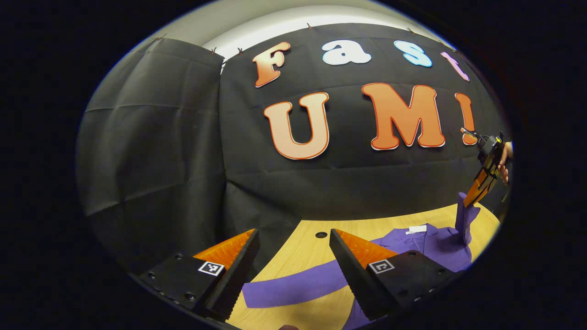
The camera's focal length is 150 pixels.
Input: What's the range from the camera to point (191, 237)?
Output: about 55.4 cm
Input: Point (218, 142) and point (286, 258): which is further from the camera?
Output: point (218, 142)
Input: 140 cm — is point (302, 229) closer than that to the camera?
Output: yes
